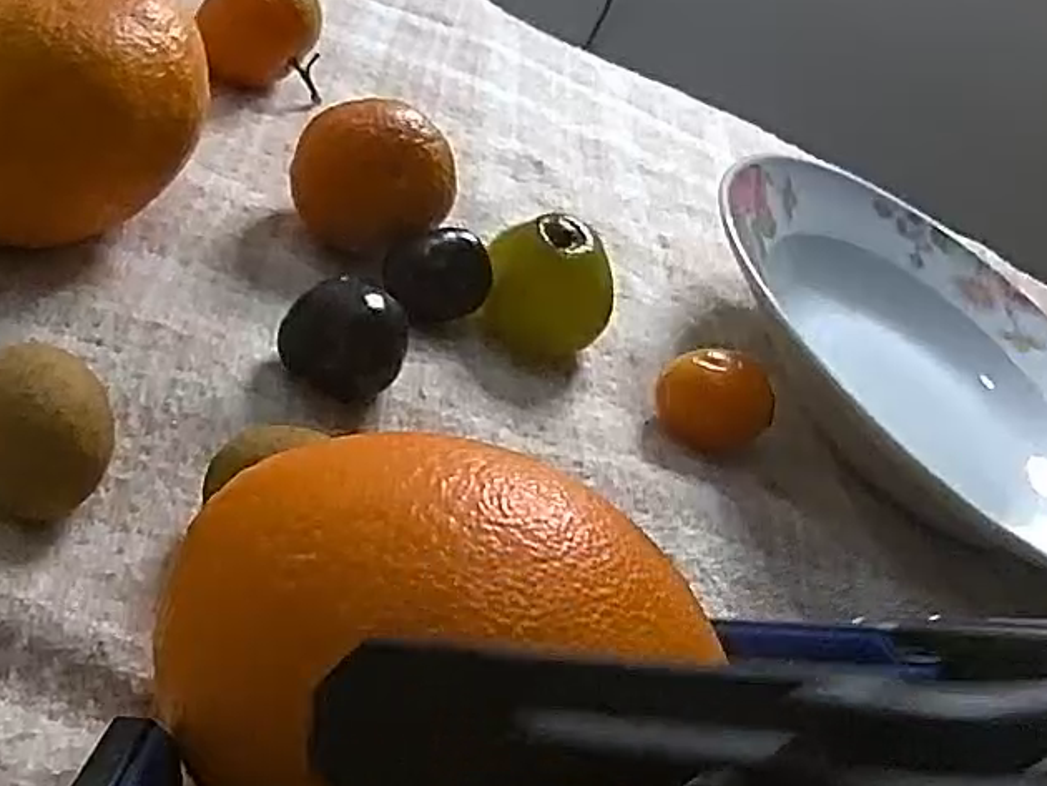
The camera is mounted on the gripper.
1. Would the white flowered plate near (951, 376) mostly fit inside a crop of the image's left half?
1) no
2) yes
1)
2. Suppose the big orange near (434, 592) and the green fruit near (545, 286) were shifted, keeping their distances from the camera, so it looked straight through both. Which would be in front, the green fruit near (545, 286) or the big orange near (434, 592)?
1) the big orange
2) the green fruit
1)
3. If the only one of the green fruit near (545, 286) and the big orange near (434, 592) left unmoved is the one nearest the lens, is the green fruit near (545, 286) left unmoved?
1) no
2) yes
1)
